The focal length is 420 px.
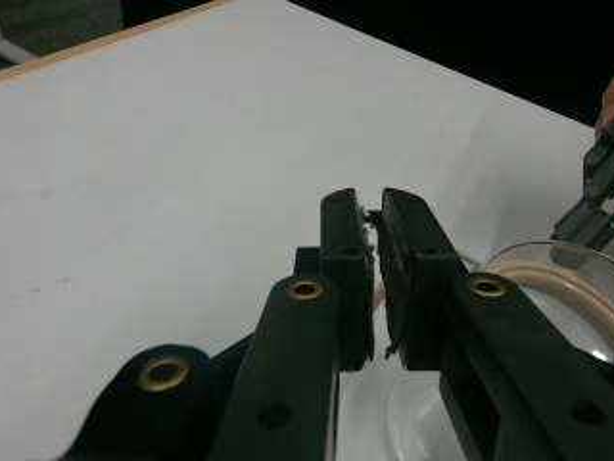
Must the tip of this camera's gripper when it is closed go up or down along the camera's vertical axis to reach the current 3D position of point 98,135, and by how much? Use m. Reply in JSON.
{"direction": "up", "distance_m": 0.065}

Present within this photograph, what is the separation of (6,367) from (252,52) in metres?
0.37

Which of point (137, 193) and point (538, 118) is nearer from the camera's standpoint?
point (137, 193)

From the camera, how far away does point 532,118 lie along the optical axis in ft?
1.53

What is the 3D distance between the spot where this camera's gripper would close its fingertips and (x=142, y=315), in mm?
163

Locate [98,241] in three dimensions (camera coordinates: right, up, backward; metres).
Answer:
(-0.122, -0.006, -0.254)

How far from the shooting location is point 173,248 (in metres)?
0.26

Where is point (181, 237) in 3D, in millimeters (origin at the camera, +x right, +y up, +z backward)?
(-78, -4, -266)

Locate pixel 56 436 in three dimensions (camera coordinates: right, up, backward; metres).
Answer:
(-0.105, -0.087, -0.184)

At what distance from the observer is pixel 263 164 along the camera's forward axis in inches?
12.96

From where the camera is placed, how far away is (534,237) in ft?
1.07

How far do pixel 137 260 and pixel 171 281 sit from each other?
0.03m

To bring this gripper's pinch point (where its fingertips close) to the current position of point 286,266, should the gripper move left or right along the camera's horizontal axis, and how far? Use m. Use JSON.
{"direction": "left", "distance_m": 0.025}

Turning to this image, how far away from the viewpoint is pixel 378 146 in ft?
1.23

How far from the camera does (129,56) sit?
0.40m

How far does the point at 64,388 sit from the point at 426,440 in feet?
0.57

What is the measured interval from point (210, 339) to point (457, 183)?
249 millimetres

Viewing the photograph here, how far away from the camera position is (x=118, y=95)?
1.171ft

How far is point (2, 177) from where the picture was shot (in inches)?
10.80

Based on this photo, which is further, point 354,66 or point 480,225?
point 354,66

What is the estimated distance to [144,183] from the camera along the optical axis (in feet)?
0.96

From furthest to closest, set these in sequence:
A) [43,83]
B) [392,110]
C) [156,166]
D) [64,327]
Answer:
[392,110] → [43,83] → [156,166] → [64,327]

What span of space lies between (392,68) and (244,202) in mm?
301

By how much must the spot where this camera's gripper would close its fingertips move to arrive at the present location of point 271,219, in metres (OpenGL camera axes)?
(-0.037, 0.003, -0.183)

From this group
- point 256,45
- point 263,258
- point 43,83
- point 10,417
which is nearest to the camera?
point 10,417

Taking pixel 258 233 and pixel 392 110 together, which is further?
pixel 392 110

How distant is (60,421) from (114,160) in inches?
6.97
